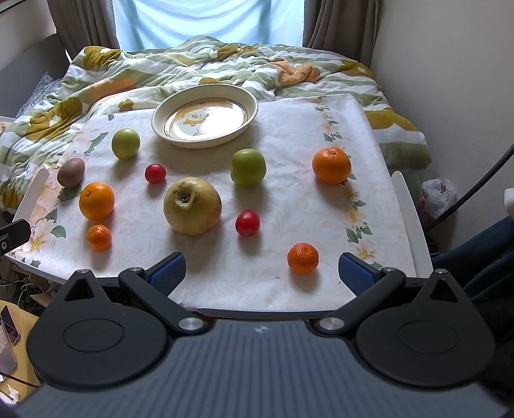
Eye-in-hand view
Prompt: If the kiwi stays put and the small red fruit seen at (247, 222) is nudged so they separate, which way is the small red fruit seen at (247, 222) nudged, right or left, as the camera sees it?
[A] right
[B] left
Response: A

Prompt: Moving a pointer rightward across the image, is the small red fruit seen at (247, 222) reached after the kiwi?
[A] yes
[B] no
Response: A

